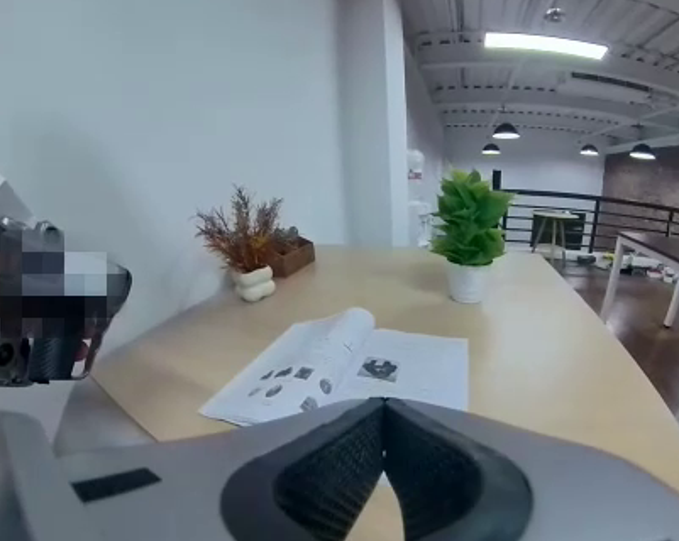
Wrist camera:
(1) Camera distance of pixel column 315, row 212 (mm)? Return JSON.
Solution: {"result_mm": 1264}
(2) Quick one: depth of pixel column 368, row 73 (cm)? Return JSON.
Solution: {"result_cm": 130.5}
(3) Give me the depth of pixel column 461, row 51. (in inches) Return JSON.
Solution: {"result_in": 97.5}
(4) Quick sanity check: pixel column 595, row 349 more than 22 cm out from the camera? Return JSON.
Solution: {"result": true}
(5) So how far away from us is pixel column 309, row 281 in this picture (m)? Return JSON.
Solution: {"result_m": 0.772}
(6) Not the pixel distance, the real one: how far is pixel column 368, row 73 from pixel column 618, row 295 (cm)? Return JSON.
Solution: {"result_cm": 314.7}
